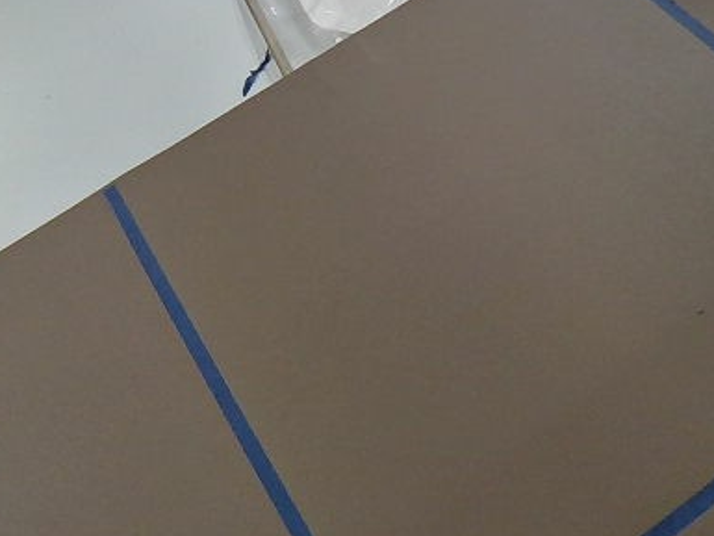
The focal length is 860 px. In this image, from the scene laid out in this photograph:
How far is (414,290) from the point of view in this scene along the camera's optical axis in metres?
0.54

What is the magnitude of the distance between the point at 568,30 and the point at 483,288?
211 millimetres

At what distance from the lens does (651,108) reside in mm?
560

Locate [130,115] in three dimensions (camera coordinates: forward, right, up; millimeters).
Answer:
(800, -206, 139)

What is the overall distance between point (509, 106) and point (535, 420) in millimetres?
220

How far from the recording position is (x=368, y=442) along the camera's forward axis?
505mm

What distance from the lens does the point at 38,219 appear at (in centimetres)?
77.2

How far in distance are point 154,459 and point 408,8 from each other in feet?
1.20

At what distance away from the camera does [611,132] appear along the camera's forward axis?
0.56 m

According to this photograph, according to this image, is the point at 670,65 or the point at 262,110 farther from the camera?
the point at 262,110

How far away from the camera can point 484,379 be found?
0.51 metres

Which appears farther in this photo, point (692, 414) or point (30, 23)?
point (30, 23)

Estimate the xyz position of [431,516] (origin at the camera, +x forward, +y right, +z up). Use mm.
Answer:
(479, 41, -136)

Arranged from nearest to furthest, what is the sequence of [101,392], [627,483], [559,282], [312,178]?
[627,483] < [559,282] < [101,392] < [312,178]

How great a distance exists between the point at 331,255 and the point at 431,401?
0.12m

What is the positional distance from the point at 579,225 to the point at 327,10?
0.37 m

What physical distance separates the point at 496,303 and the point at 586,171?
0.359 feet

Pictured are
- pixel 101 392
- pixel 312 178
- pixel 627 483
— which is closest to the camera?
pixel 627 483

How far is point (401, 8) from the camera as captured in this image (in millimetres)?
647

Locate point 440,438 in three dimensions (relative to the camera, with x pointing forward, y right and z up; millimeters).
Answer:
(497, 48, -97)

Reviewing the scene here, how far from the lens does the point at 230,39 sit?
2.669 ft

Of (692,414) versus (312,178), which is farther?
(312,178)

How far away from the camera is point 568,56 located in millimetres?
594
